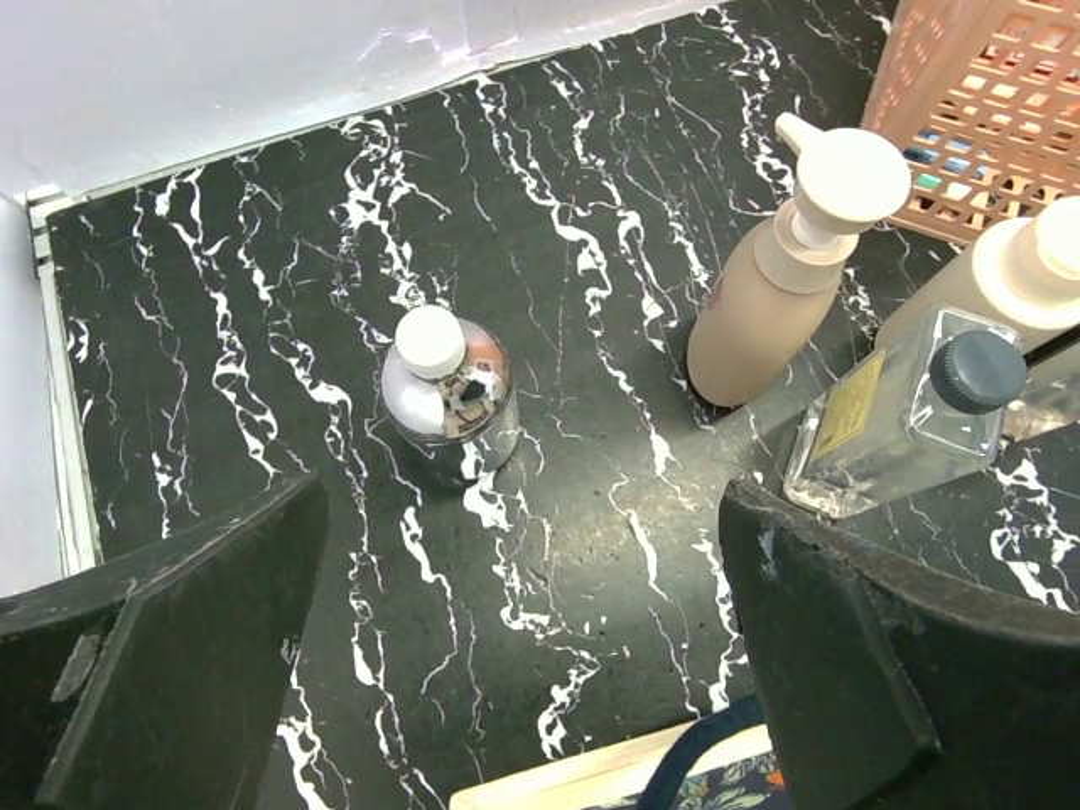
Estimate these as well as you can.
Question: The dark cap at 976,372 and the white-capped bottle at 1018,277: which one is nearer to the camera?
Answer: The dark cap.

Question: Judging by the image, how wide do you think the white cap at 429,338 is? A rough figure will do.
Answer: 3 centimeters.

Question: Across, is the dark cap at 976,372 bigger than 6 centimeters? Return a boolean.
Answer: False

